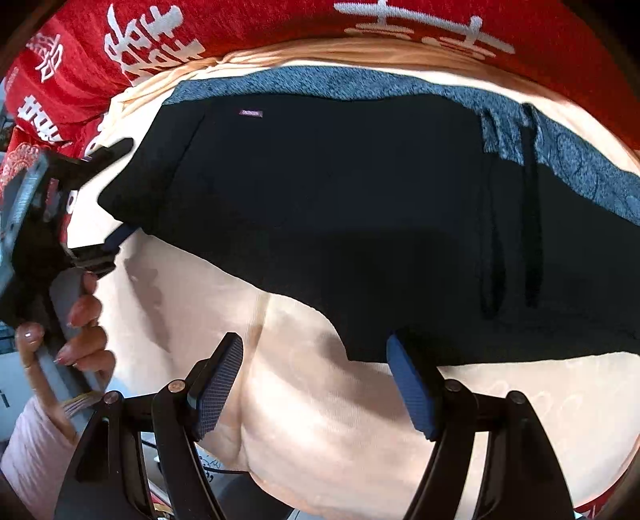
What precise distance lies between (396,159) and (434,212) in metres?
0.042

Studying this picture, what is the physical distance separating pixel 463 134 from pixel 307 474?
30.3 cm

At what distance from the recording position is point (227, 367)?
3.64 inches

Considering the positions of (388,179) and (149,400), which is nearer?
(149,400)

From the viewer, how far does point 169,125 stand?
0.201m

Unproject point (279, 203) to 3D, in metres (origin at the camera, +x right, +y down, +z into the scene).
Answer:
(-0.023, -0.046, 0.160)

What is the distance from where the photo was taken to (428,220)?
0.130m

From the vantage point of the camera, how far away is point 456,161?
126 millimetres

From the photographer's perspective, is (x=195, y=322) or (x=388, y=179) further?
(x=195, y=322)

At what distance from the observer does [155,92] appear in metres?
0.248

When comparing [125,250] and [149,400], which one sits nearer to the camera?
[149,400]

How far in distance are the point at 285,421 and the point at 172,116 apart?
33.2 cm

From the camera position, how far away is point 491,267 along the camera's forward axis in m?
0.117

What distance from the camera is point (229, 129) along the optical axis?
18.0 centimetres

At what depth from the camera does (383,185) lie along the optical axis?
14.0 centimetres

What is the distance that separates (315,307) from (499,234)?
0.408 ft

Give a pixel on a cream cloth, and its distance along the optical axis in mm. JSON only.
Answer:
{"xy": [340, 420], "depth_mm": 161}

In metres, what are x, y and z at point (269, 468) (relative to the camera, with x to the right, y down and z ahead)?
(-0.046, 0.202, 0.191)
